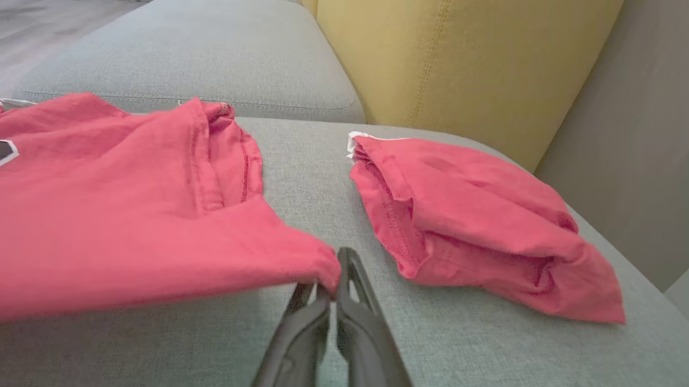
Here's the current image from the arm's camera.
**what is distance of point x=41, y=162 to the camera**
208 millimetres

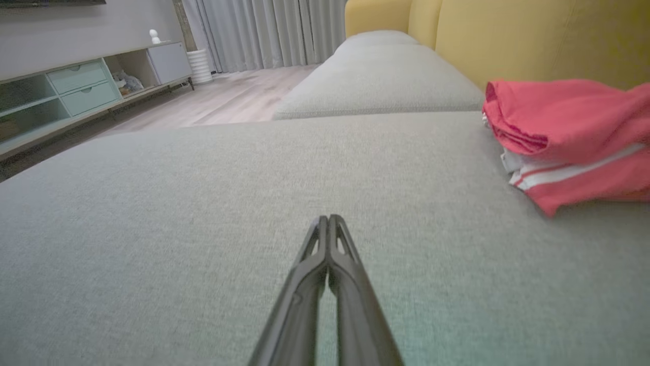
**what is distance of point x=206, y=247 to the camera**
200 millimetres

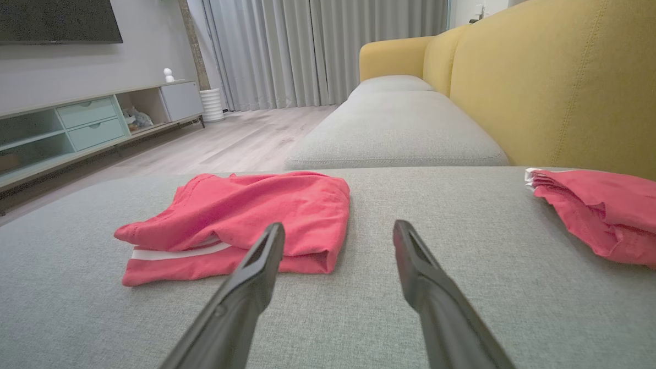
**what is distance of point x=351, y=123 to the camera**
848 millimetres

